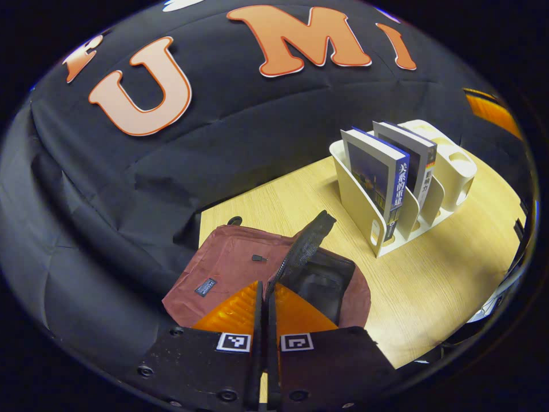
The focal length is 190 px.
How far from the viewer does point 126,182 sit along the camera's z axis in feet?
1.58

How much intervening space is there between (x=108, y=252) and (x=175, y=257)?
9.96 inches

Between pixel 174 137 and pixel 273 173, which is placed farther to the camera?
pixel 273 173

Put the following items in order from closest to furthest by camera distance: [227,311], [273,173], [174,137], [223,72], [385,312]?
[227,311]
[385,312]
[223,72]
[174,137]
[273,173]

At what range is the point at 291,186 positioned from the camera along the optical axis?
62.9 cm

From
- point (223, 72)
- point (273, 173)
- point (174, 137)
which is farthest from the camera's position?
point (273, 173)

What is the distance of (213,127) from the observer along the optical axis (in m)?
0.44

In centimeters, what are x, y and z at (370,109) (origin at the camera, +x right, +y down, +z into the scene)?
(35.0, -38.8, 50.1)

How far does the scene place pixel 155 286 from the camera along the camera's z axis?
1.574 ft

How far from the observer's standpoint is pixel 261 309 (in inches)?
3.66

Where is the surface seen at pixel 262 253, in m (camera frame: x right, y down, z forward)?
(-0.025, 0.114, 0.373)

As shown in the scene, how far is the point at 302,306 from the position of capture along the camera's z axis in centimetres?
9.7

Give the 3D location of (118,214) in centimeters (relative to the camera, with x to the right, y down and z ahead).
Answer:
(-52.6, 2.8, 45.1)

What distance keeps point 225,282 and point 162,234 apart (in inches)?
14.16

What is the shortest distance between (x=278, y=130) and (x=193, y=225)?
50.2 centimetres

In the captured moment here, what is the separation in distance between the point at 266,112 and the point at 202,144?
0.696ft

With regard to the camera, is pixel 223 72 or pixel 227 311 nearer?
pixel 227 311

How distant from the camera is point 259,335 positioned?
67 millimetres

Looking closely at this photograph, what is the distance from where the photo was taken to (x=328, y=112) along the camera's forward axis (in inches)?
19.22

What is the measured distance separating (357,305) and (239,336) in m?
0.26

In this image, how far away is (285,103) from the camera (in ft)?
1.42

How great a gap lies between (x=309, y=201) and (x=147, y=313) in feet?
2.19

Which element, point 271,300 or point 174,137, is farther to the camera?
point 174,137
